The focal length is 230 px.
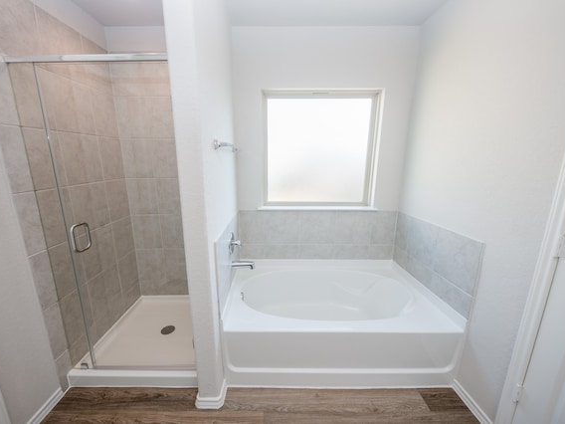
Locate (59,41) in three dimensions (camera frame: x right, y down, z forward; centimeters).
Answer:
(-141, -108, 137)

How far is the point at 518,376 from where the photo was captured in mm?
1147

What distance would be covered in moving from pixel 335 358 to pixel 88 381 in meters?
1.57

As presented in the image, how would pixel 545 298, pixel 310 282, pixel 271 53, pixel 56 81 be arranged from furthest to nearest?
1. pixel 310 282
2. pixel 271 53
3. pixel 56 81
4. pixel 545 298

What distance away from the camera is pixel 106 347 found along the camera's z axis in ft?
5.47

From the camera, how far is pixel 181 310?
2.15 metres

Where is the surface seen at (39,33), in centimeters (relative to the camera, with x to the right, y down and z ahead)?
(-139, -102, 123)

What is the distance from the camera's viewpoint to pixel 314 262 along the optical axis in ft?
7.26

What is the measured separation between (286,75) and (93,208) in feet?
5.87

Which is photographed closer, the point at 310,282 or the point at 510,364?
the point at 510,364

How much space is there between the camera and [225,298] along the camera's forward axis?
150 centimetres

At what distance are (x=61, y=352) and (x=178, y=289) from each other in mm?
963

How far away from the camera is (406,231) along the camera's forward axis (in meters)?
2.01

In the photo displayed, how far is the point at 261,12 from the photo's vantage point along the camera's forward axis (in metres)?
1.59

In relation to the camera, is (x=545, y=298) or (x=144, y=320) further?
(x=144, y=320)

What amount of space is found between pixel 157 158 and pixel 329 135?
155cm

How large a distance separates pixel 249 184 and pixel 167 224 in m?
0.86

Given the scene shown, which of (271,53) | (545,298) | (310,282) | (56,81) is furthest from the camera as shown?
(310,282)

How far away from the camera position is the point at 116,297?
6.21ft

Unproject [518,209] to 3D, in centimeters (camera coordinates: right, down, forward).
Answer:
(109, -1, 113)

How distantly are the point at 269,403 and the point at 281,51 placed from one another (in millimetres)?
2440

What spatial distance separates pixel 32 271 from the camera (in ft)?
3.72
